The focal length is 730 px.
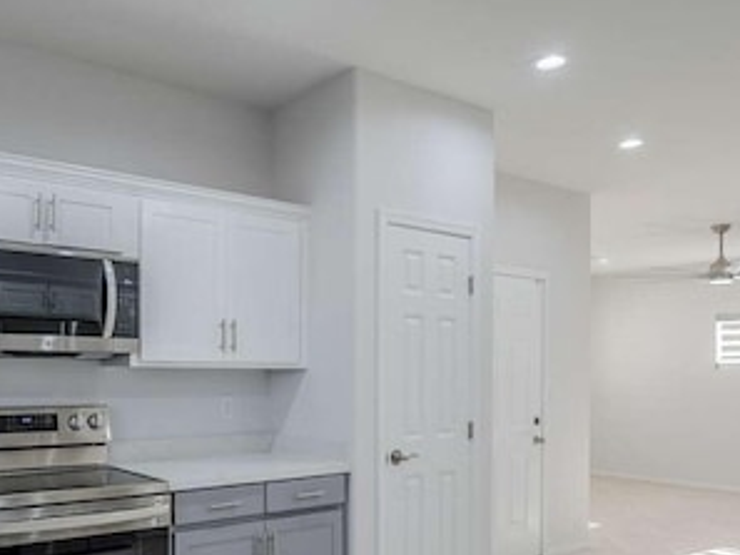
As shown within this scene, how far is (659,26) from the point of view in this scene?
3.49 meters

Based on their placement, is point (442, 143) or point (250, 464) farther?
point (442, 143)

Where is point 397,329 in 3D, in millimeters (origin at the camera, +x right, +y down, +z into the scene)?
(116, 274, 3763)

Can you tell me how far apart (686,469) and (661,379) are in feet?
3.72

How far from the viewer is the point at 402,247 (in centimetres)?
384

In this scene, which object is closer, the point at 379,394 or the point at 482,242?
the point at 379,394

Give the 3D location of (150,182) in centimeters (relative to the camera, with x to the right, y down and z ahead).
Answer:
(-99, -42, 324)

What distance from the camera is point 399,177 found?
12.8 feet

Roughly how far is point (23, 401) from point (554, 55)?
9.45 ft

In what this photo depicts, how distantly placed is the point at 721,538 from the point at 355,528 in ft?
14.8

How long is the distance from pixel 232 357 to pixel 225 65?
1.40 meters

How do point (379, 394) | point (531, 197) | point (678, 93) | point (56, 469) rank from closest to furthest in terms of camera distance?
point (56, 469), point (379, 394), point (678, 93), point (531, 197)

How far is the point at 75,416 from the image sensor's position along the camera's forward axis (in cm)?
309

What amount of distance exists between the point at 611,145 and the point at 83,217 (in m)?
3.46

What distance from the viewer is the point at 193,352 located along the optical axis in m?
3.32

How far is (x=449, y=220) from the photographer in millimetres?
4114

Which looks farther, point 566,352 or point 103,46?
point 566,352

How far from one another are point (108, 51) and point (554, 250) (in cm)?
383

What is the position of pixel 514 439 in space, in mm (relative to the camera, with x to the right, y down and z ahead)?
(1015, 1200, 5520)

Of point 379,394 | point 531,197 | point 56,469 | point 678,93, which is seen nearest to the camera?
point 56,469

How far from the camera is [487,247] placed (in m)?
4.32

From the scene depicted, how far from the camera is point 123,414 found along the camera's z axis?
3317mm

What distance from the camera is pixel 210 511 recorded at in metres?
2.91
